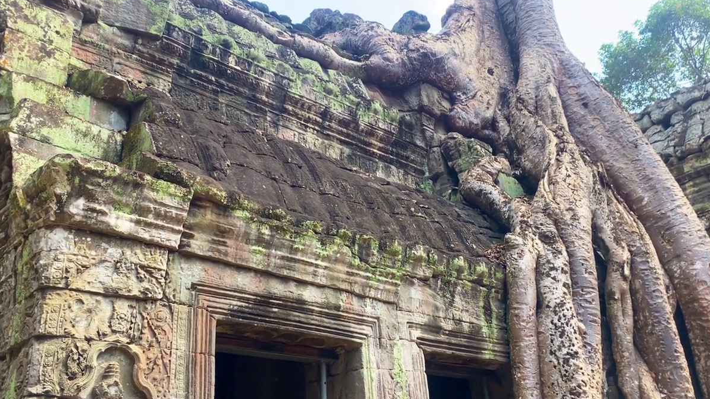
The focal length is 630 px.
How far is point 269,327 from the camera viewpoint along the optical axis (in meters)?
3.17

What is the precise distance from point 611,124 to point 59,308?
5.40m

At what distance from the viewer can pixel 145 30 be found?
4440 millimetres

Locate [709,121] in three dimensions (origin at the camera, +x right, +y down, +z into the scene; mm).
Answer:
(3743, -827, 6643)

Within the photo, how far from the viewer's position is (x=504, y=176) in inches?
228

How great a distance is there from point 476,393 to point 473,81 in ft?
11.2

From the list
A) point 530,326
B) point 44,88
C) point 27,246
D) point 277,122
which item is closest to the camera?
point 27,246

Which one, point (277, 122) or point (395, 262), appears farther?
point (277, 122)

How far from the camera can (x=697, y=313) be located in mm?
5089

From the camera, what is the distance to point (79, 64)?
3949 mm

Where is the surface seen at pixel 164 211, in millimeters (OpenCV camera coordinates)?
(-842, 52, 2801)

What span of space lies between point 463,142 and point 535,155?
691 mm

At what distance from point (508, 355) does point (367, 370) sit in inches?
51.2

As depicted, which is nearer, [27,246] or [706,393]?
[27,246]

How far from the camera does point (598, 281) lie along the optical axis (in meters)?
5.08

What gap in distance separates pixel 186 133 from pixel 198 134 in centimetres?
15

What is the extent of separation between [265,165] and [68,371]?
175 centimetres

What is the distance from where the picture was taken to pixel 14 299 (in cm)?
260

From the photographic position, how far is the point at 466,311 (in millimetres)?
4201

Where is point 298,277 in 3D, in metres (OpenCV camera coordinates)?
(-0.29, 0.40, 3.26)

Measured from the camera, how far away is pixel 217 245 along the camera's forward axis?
118 inches

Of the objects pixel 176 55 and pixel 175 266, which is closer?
pixel 175 266

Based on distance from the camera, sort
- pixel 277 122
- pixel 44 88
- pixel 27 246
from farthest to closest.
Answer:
pixel 277 122 > pixel 44 88 > pixel 27 246
